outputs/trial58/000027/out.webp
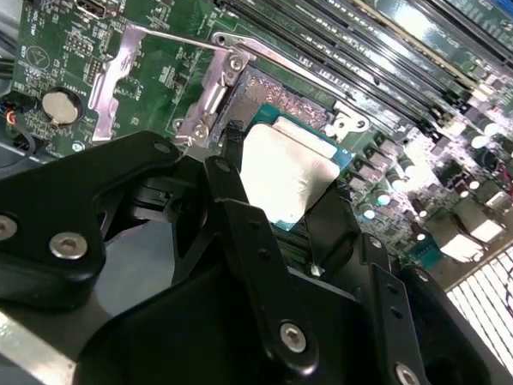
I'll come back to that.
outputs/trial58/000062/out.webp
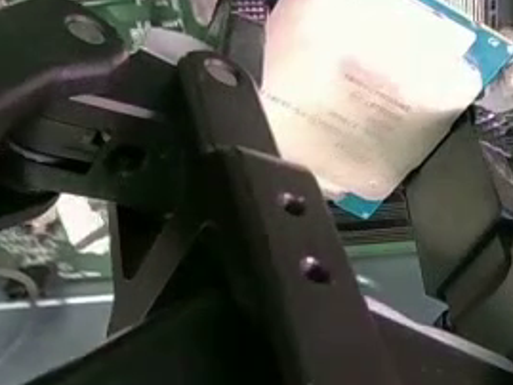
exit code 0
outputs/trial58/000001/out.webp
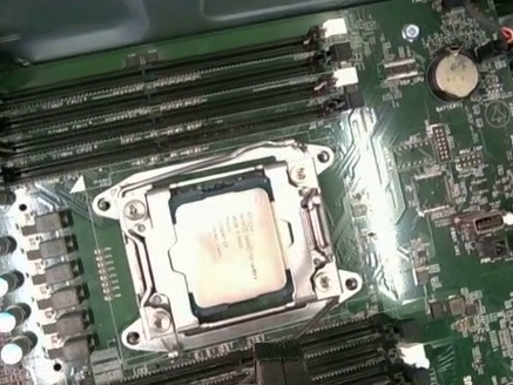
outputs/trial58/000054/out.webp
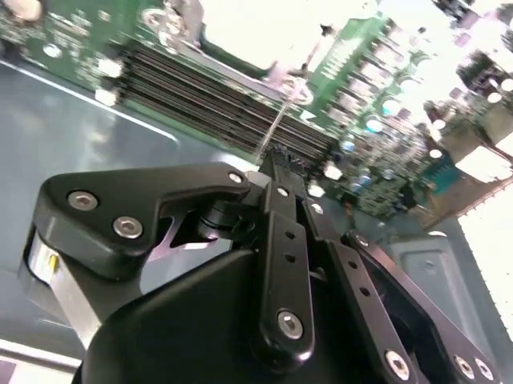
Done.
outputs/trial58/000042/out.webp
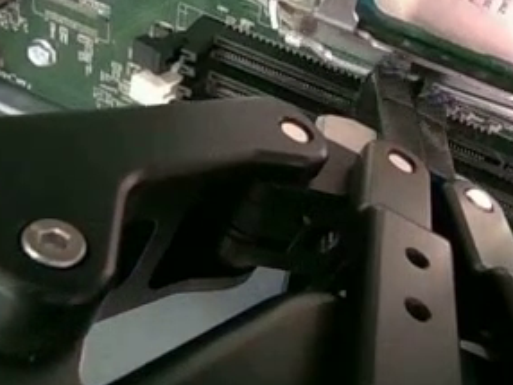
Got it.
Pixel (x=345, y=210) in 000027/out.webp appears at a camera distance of 13.5 cm.
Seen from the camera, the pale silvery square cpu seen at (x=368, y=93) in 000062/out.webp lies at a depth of 14.5 cm.
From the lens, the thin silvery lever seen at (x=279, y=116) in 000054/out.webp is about 20.2 cm away.
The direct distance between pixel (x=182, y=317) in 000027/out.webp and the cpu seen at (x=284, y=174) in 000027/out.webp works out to 9.3 cm.
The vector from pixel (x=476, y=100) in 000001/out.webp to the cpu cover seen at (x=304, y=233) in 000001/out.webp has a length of 10.1 cm.
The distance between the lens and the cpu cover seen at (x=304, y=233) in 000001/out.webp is 19.4 cm.
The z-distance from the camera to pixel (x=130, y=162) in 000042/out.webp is 8.8 cm.
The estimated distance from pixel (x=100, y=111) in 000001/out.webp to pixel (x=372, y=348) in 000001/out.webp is 15.1 cm.
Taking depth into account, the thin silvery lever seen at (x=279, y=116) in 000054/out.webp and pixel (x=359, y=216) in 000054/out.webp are 10.7 cm apart.
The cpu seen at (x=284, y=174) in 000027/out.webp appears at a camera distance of 14.7 cm.
